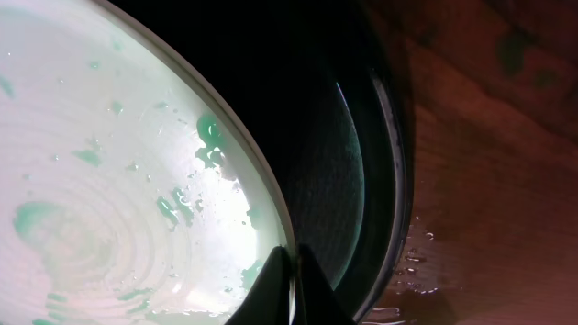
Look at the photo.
Query: What is the distance between the camera and pixel (306,125)? Answer in a sentence.
Result: It's roughly 13.3 cm from the lens.
Query: Could you figure out which of pixel (569,179) and pixel (125,161) is farther away? Answer in a sentence.
Result: My answer is pixel (569,179).
Query: From this vantage point, how far off is pixel (507,220)? Answer in a sentence.
Result: That's 18.9 cm.
Query: What's the range from the camera to pixel (206,231)? Tell me briefly.
Result: Approximately 12.9 cm.
Query: In this picture, how far from the camera is pixel (382,253)? Answer in a sentence.
Result: I'd say 16.5 cm.
Query: Please give distance of pixel (206,231) from pixel (569,179). Answer in a sentence.
Result: I'd say 20.9 cm.
Query: the depth at pixel (294,151)? Tell me briefly.
Result: Roughly 13.9 cm.
